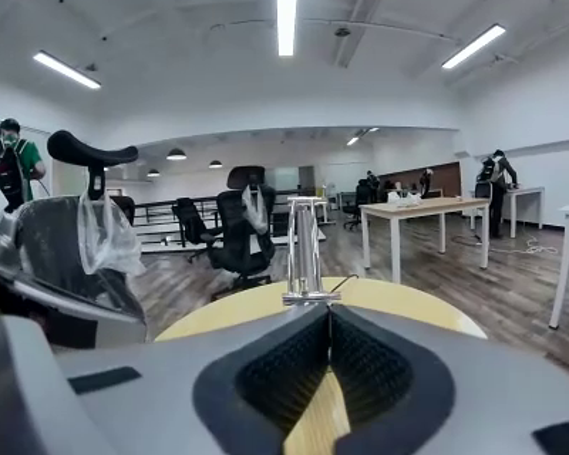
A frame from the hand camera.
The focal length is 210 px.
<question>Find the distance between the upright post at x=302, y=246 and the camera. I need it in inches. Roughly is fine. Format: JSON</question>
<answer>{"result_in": 13}</answer>
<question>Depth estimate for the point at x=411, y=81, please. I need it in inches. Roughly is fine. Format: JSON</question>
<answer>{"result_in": 127}</answer>
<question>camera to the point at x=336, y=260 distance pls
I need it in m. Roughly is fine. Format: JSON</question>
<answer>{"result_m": 2.79}</answer>
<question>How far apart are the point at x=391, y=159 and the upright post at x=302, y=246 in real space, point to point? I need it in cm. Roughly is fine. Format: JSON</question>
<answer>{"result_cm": 552}</answer>
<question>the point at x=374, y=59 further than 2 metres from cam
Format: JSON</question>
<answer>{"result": true}</answer>
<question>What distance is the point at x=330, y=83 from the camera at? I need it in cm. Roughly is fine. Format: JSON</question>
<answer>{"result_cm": 338}</answer>
